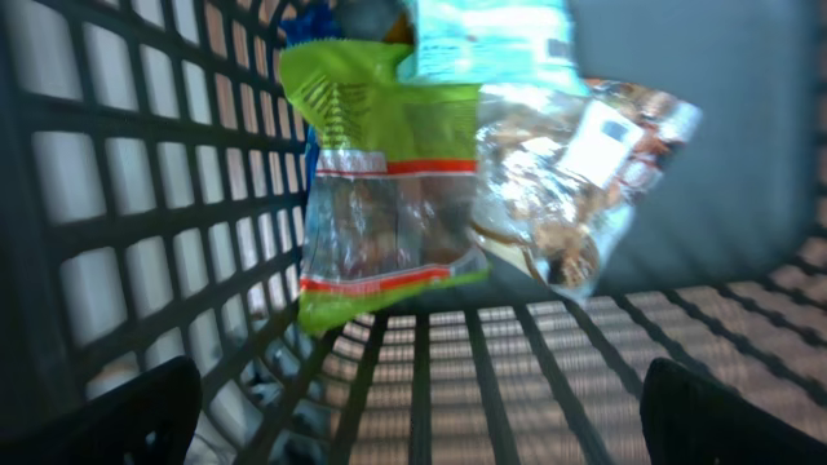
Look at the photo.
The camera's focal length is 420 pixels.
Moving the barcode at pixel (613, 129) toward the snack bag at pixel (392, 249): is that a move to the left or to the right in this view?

left

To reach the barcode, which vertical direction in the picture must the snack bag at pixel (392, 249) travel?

up

